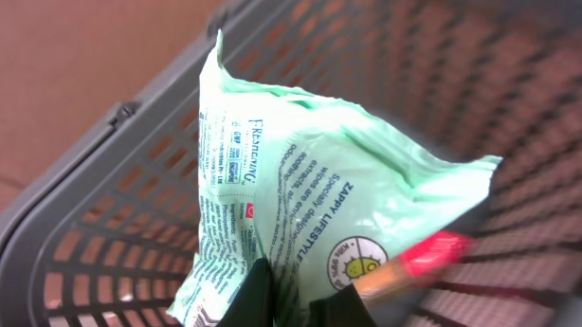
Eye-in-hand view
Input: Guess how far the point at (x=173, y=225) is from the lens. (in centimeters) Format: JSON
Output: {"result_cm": 32.8}
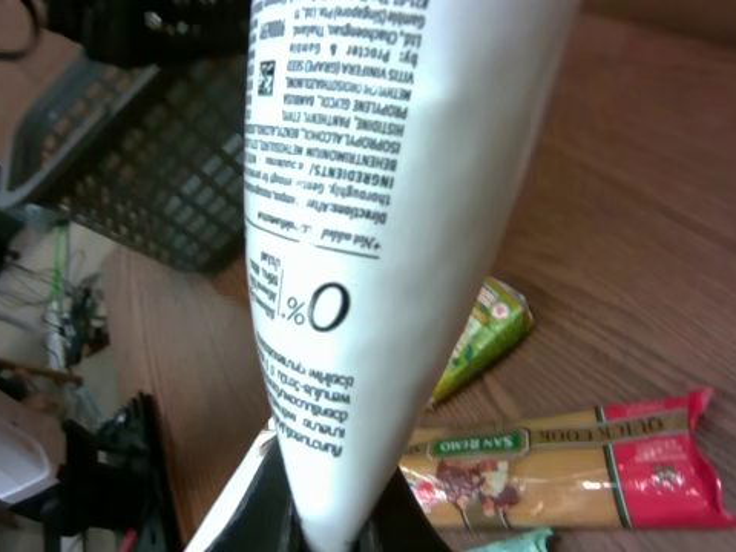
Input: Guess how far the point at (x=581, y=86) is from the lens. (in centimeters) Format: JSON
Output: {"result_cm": 56.3}
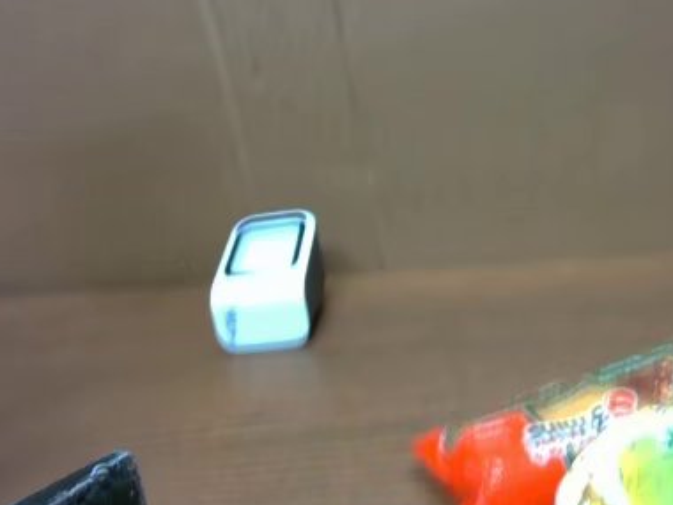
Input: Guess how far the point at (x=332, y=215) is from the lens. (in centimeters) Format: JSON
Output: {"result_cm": 66.4}
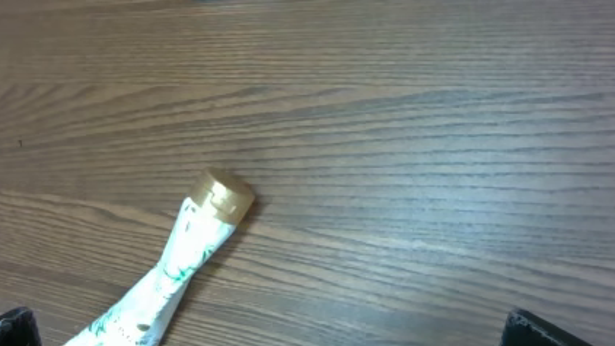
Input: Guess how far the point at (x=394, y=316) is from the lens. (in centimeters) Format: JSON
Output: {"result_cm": 36.3}
